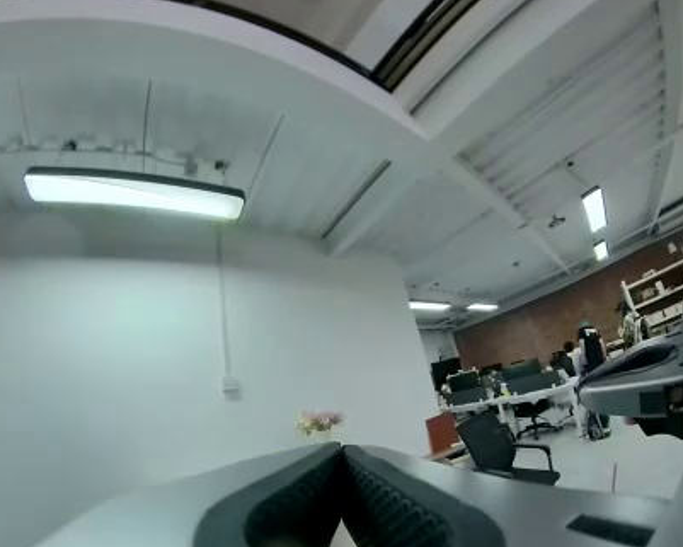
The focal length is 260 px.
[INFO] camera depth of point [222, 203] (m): 1.30
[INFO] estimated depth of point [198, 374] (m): 1.32
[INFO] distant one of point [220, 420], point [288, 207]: point [288, 207]
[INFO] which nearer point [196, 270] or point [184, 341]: point [184, 341]
